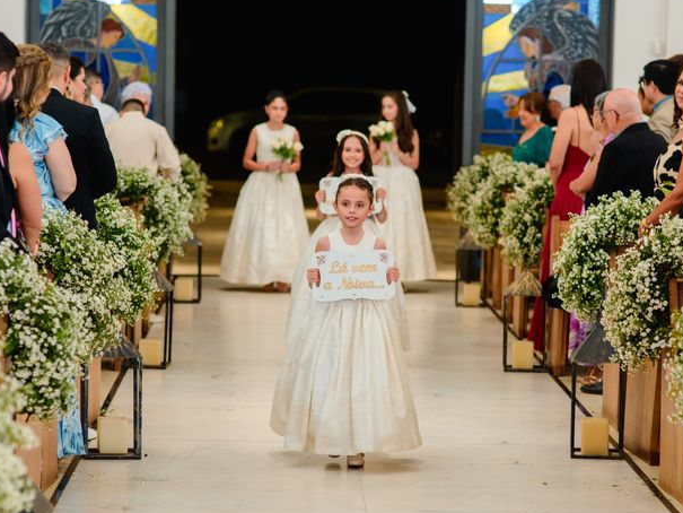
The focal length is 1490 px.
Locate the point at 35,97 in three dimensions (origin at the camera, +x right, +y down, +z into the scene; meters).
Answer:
(-1.28, -0.66, 6.23)

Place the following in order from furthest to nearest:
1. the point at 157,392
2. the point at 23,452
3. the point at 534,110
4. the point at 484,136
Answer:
the point at 484,136 → the point at 534,110 → the point at 157,392 → the point at 23,452

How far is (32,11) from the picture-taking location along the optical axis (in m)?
13.2

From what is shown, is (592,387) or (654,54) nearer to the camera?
(592,387)

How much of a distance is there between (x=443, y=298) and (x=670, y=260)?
662 centimetres

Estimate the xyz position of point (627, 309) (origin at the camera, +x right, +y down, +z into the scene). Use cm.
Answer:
(124, 23, 646)

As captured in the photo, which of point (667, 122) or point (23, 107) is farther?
point (667, 122)

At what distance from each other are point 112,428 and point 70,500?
76 centimetres

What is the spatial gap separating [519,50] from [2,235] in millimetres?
9195

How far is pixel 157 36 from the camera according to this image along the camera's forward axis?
1339cm

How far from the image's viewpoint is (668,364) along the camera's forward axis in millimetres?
5894

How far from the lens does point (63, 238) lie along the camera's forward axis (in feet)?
20.4

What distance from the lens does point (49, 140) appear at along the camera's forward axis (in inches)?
253

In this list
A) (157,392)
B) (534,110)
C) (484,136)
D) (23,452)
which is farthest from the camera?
(484,136)

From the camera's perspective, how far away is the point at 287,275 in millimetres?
13041

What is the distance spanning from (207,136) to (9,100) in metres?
24.5

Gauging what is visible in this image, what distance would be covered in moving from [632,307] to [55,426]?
2.54 metres

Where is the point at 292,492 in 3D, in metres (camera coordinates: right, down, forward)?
(-0.21, 1.01, 6.36)

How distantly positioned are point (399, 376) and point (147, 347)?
10.1 ft

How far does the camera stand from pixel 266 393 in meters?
8.61

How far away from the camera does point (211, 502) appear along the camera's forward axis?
6.19 m

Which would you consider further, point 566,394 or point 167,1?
point 167,1

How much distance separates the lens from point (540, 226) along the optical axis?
10089 millimetres
